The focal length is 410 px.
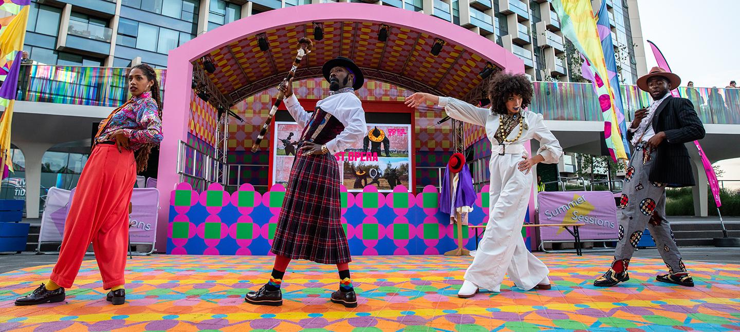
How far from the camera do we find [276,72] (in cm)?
1132

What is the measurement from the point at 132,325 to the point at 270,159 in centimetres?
1016

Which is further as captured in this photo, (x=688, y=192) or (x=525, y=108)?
(x=688, y=192)

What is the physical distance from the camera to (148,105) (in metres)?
2.88

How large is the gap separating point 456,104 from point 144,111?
2.31 metres

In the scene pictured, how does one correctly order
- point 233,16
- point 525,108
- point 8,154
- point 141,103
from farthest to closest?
point 233,16 > point 8,154 > point 525,108 > point 141,103

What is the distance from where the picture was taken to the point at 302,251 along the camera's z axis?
2662 mm

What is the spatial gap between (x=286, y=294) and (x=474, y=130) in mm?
9128

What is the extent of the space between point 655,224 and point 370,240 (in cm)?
483

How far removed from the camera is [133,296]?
2.90m

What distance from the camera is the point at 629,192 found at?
3510 mm

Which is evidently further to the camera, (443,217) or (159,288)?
(443,217)

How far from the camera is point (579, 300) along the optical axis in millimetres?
2752

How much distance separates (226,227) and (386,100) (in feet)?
25.6

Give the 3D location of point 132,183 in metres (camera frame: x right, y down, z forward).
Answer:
(-1.66, 0.12, 2.89)

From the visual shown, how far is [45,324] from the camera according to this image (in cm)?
210

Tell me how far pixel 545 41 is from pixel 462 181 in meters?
33.4

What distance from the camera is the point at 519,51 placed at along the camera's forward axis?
3450cm

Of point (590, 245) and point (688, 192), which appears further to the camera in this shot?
point (688, 192)

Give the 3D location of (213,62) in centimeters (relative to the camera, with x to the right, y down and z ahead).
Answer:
(-352, -233, 927)

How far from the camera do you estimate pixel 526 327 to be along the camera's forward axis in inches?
82.0

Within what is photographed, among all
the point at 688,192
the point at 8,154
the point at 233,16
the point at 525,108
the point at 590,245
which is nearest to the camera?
the point at 525,108

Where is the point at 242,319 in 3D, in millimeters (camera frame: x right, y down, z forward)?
(-684, 829, 2221)
